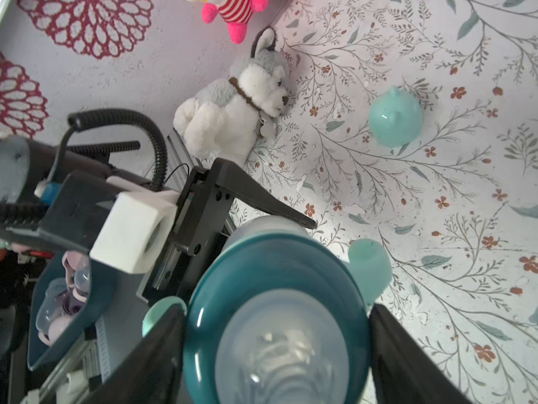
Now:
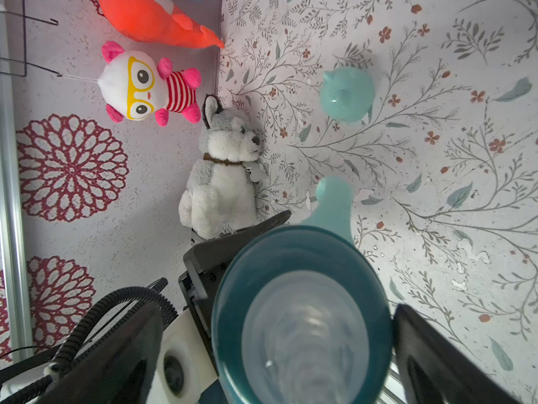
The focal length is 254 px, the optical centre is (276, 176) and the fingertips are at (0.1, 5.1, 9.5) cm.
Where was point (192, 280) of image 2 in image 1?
[205, 180]
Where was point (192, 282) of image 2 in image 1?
[203, 180]
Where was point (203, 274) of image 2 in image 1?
[218, 187]
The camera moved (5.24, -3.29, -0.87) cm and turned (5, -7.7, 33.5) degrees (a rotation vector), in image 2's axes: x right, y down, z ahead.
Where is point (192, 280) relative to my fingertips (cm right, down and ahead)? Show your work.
Match in image 1: (205, 180)
Lens distortion: small
Corrected for the turn = (205, 180) rotated by (-5, 7.7, -33.5) degrees = (258, 229)
Shift in x = 258 − 192 = 66 px
Pixels from centre = 258 − 276 = -18 px
Depth = (focal length × move right − pixels from centre × move ahead) / shift = (254 × 5.24 − (-18) × (-0.87)) / 66 = (1330.96 − 15.66) / 66 = 1315.3 / 66 = 19.9 cm
Right of the camera ≈ -6.6 cm
Down from the camera ≈ 7.6 cm
From the fingertips = (right, down, depth) − fingertips = (-6.6, 7.6, 19.9) − (0.1, 5.1, 9.5) = (-6.7, 2.5, 10.4) cm
Would the fingertips close on that exact spot? no
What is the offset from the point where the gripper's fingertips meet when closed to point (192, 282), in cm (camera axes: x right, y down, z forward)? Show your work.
Match in image 1: (203, 180)
Lens distortion: small
Corrected for the turn = (203, 180) rotated by (-5, 7.7, -33.5) degrees = (257, 230)
Shift in x = 257 − 192 = 65 px
Pixels from centre = 257 − 276 = -19 px
Depth = (focal length × move right − pixels from centre × move ahead) / shift = (254 × 5.24 − (-19) × (-0.87)) / 65 = (1330.96 − 16.53) / 65 = 1314.43 / 65 = 20.2 cm
Right of the camera ≈ -6.8 cm
Down from the camera ≈ 7.9 cm
From the fingertips = (right, down, depth) − fingertips = (-6.8, 7.9, 20.2) − (0.1, 5.1, 9.5) = (-6.9, 2.8, 10.7) cm
Would the fingertips close on that exact spot? no
